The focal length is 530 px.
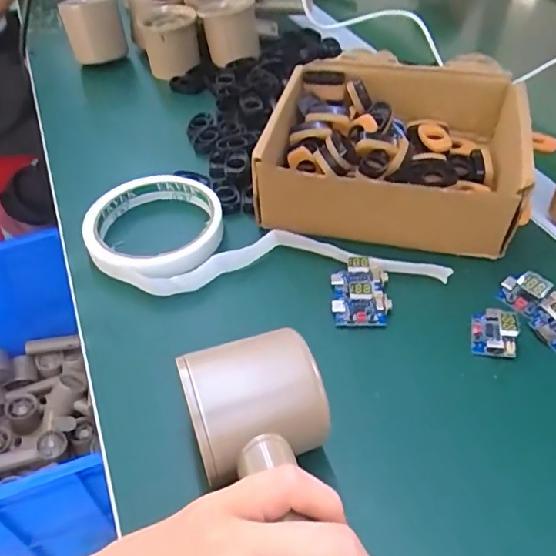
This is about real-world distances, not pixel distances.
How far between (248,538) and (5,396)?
3.194 ft

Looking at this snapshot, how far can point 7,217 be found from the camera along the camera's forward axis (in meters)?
1.026

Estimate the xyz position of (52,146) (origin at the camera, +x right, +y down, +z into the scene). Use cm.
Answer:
(-22.8, -13.3, 53.8)

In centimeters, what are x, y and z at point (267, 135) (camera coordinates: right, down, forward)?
(-0.7, -9.2, 34.4)

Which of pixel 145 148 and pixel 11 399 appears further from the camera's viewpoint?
pixel 11 399

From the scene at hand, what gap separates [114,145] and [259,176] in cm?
27.2

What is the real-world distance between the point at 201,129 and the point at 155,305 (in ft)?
0.595

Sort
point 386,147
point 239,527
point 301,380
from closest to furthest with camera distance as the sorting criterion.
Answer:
point 239,527 → point 301,380 → point 386,147

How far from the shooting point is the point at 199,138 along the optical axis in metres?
0.438

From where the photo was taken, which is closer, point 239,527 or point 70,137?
point 239,527

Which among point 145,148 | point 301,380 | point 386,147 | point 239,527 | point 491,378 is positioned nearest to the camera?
point 239,527

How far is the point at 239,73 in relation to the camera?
493 mm

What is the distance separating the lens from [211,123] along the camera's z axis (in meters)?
0.446

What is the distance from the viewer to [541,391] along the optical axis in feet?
0.888

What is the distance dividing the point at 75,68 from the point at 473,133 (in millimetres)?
389

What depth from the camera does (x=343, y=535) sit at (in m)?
0.182

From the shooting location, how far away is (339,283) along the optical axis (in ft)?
1.056

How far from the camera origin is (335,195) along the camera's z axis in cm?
31.8

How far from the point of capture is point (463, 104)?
0.420 metres

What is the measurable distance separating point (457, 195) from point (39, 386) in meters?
0.958

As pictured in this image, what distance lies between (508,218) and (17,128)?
774 millimetres

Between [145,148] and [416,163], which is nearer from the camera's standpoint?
[416,163]

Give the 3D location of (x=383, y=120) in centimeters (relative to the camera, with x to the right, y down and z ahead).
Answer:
(8.0, -12.0, 40.5)
